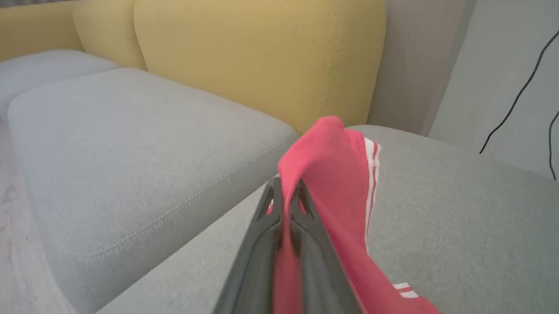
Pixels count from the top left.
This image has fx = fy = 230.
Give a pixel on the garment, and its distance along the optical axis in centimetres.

[332, 174], 12.5 centimeters

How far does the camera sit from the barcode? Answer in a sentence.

I can't see the barcode here.

